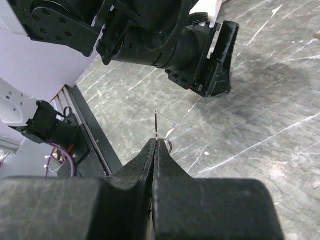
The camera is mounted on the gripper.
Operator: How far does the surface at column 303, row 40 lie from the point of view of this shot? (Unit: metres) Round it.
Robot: 0.31 m
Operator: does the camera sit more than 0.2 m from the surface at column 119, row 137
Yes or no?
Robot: yes
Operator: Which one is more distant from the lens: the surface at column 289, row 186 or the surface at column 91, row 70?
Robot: the surface at column 91, row 70
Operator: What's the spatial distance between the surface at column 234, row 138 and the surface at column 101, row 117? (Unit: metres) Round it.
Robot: 0.36 m
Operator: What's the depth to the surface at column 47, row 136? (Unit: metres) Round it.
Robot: 0.47 m
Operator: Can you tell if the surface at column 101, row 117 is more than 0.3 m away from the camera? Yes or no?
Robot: yes
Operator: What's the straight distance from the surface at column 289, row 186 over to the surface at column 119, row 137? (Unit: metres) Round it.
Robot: 0.33 m
